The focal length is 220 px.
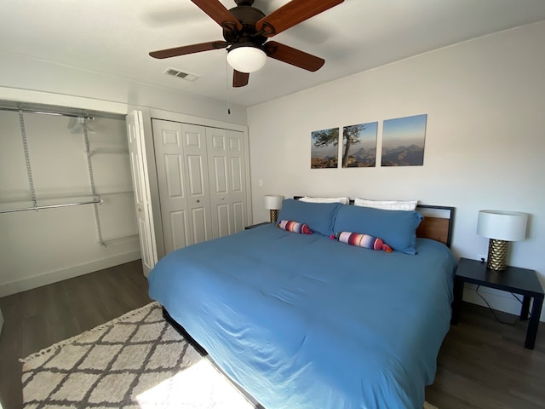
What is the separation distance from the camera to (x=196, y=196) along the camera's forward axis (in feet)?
11.5

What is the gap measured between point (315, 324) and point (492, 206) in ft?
7.18

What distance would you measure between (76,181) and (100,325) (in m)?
2.14

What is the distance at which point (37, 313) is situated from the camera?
7.53 feet

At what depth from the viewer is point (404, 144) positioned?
2502mm

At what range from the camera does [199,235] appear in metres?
3.62

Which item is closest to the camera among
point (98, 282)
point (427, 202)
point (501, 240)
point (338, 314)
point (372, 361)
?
point (372, 361)

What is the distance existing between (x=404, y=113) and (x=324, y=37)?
1.21 m

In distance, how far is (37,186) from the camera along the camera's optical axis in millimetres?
2877

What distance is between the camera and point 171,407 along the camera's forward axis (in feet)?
4.42

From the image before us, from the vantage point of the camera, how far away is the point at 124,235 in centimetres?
361

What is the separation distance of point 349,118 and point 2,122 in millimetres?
4122

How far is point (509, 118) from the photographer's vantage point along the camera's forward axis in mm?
1979

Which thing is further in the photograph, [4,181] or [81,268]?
[81,268]

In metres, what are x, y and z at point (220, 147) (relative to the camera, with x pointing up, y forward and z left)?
(0.94, 3.75, 0.86)

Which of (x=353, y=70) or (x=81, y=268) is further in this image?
(x=81, y=268)

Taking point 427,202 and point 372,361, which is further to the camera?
point 427,202

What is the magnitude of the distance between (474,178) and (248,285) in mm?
2347

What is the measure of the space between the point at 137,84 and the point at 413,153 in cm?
338

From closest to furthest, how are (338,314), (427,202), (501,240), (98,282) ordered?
(338,314) → (501,240) → (427,202) → (98,282)

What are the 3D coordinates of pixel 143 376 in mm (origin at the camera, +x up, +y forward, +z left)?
(-1191, 1562, 896)

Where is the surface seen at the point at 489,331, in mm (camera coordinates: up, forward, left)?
(-1079, 1906, -1837)

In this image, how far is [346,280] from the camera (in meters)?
1.51
